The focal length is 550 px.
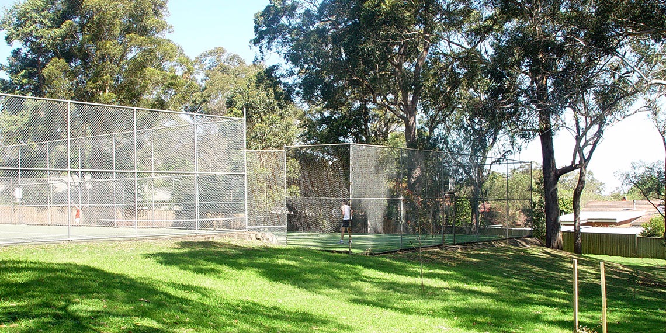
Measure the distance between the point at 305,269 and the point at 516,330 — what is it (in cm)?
459

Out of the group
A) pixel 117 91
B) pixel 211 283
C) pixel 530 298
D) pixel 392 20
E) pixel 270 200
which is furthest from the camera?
pixel 117 91

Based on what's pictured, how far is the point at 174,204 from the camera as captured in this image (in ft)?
54.7

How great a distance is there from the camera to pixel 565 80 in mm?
16438

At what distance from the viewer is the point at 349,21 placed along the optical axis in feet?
88.1

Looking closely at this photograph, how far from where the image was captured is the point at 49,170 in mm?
11992

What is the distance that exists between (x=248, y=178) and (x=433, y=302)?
1133 cm

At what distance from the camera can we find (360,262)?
42.8 feet

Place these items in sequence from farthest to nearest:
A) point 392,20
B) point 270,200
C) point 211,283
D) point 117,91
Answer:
point 117,91 > point 392,20 > point 270,200 > point 211,283

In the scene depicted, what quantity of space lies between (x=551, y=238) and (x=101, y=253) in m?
18.5

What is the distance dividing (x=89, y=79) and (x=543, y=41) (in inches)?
878

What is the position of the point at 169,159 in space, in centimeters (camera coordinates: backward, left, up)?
(-1600, 473, 19)

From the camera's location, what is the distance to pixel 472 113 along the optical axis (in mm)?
19875

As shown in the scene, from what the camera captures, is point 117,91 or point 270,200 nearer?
point 270,200

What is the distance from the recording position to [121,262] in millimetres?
10078

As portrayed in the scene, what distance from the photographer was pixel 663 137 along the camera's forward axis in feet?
61.5

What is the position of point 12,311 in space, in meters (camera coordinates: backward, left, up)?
(-6.06, 3.50, -1.58)

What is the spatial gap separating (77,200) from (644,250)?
2631cm

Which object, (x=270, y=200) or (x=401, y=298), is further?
(x=270, y=200)

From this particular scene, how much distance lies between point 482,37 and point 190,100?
1906 centimetres

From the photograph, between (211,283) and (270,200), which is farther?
(270,200)

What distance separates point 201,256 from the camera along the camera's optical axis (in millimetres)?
11602

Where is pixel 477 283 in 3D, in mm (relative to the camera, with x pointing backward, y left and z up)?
(-11945, -3113, -2509)
